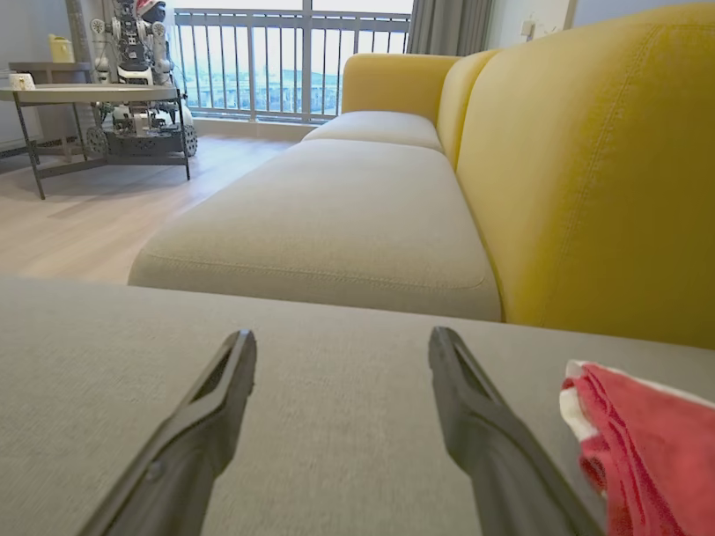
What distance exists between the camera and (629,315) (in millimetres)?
536

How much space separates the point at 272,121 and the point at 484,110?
3.155m

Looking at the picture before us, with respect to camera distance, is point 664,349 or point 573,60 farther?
point 573,60

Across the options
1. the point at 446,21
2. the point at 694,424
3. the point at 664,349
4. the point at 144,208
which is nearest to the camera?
the point at 694,424

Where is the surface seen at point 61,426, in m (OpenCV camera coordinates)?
(-0.184, 0.098, 0.252)

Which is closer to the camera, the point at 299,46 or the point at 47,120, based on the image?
the point at 47,120

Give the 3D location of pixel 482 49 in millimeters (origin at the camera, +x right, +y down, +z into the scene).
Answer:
(912, -1591, 3357)

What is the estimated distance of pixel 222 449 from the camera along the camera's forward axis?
0.264ft

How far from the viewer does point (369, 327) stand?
1.300 feet

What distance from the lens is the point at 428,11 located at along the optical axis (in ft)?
11.082

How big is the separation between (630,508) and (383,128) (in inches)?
74.76

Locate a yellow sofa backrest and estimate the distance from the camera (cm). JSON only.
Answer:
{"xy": [660, 172], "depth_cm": 47.5}

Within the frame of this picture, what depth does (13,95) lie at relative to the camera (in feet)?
5.955

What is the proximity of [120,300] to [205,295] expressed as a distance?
0.275 feet

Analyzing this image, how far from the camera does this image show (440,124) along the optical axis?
223.7 cm

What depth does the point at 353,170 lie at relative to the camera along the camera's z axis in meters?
1.107

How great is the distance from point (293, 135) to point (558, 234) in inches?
141.99

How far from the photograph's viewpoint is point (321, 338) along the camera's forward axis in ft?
1.211
